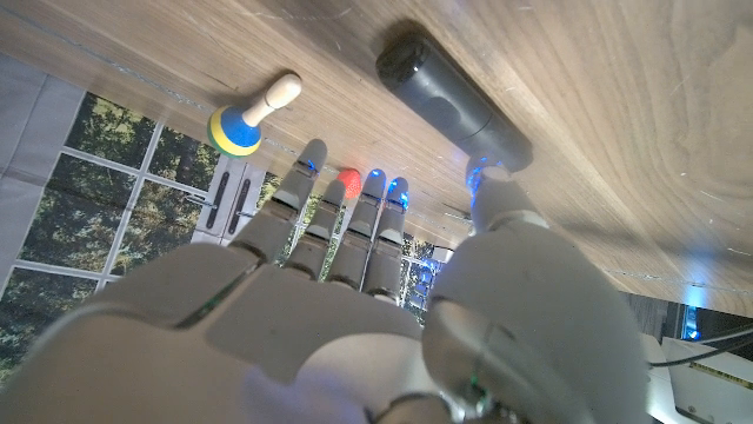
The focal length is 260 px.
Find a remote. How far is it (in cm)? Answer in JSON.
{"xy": [453, 97], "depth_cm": 15.9}
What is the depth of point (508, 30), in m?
0.127
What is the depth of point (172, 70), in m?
0.288
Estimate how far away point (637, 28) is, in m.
0.109
